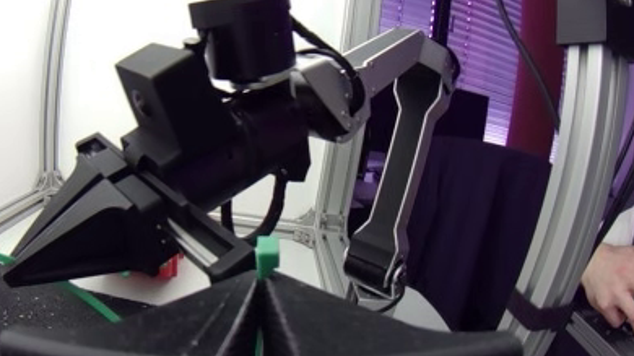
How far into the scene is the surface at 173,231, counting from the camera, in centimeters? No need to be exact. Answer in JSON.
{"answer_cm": 16}

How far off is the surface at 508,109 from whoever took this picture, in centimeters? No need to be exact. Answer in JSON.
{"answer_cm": 251}

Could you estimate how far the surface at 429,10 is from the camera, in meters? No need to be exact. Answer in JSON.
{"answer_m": 2.42}

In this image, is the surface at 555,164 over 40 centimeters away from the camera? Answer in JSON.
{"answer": false}

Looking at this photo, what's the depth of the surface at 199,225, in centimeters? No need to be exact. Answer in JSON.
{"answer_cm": 16}

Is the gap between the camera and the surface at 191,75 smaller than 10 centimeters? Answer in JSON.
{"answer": false}

